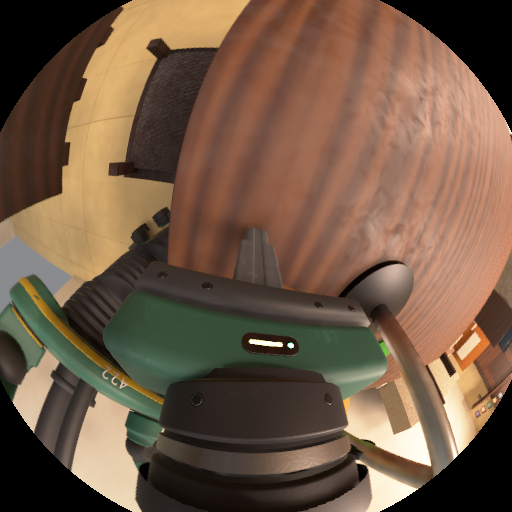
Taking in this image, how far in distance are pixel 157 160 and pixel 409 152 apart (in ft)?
1.739

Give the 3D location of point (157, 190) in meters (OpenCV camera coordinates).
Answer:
(-0.591, -0.393, 0.859)

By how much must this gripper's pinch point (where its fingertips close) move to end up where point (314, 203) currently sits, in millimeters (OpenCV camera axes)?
(63, -37, -17)

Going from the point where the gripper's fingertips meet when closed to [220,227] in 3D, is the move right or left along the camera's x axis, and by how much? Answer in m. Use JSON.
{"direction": "left", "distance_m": 0.037}

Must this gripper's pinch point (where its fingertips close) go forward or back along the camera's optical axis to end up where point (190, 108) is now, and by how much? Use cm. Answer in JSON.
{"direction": "forward", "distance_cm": 11.1}

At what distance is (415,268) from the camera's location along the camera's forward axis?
21.3cm

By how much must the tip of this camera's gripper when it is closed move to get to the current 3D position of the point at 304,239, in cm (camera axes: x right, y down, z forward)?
(5.6, 0.0, 0.3)

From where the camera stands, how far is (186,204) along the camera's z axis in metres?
0.167

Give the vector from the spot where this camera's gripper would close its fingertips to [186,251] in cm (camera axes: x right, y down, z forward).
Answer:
(-8.2, 1.3, 0.9)

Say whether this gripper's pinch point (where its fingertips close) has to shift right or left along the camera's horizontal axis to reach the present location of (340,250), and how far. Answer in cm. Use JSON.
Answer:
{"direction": "right", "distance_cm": 10.6}

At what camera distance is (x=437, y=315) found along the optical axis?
312 millimetres

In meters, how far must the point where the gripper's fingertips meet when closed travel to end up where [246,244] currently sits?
0.049

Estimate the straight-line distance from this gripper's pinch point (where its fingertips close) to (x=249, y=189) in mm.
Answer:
53

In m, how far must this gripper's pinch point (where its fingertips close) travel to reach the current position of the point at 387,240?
0.183

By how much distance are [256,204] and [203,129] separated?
9.6 centimetres

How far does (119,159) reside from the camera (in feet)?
2.397

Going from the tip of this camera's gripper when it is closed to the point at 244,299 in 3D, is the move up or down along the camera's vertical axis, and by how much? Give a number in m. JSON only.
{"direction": "down", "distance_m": 0.036}

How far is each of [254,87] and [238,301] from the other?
18.6 cm

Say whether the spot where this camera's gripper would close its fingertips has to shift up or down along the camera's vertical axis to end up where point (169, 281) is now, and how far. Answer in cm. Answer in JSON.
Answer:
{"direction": "down", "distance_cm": 2.9}

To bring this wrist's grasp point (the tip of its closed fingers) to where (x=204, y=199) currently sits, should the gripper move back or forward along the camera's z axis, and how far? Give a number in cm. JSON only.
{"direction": "back", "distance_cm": 2.0}
